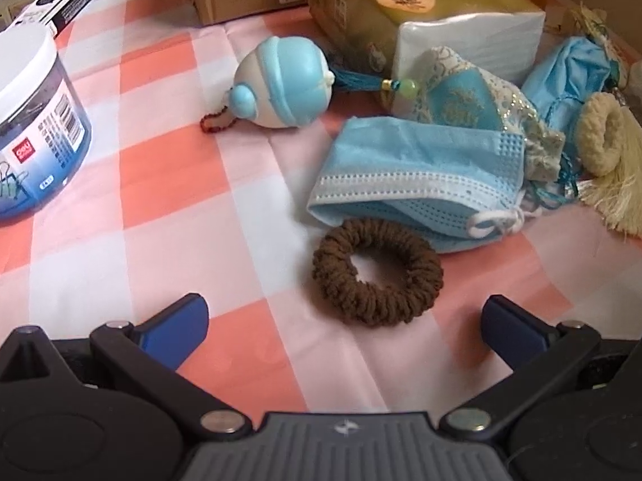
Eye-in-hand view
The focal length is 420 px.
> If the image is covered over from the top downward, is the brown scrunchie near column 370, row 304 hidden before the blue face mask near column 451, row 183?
no
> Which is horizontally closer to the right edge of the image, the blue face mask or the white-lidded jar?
the blue face mask
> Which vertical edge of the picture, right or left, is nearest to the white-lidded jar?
left
